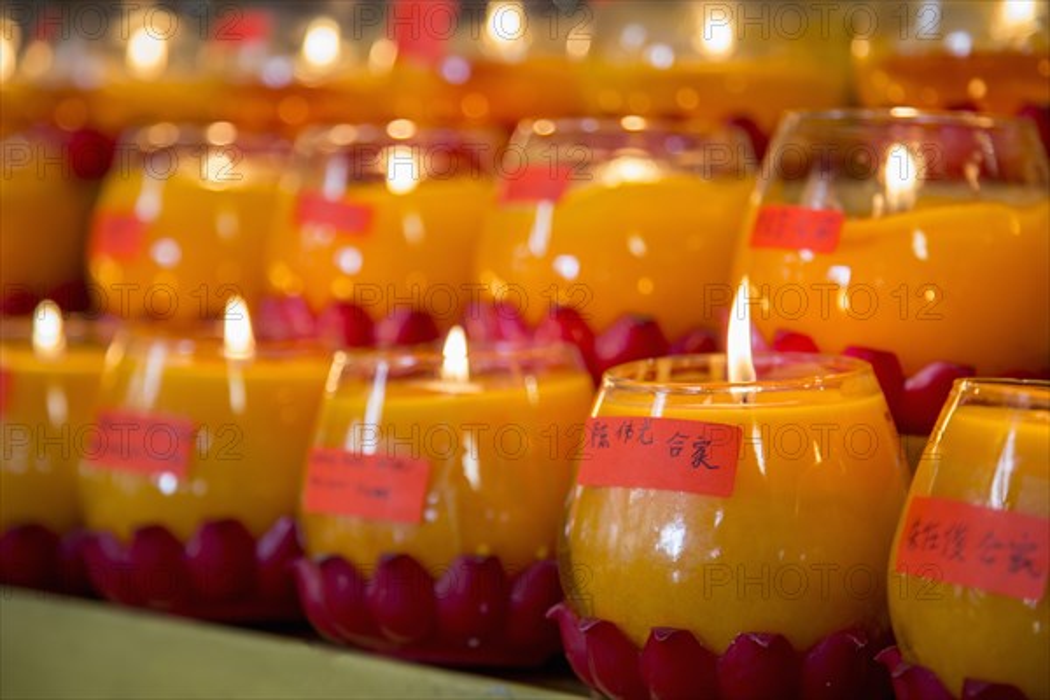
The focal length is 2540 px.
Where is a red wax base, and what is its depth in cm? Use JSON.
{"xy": [436, 608], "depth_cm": 82.6}
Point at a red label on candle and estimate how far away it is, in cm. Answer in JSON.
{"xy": [660, 455], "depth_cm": 73.0}
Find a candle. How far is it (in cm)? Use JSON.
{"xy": [441, 499], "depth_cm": 83.3}
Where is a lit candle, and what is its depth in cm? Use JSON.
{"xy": [732, 508], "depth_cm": 72.4}
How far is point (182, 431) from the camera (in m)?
0.944
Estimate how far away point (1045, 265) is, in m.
0.807
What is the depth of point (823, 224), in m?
0.826
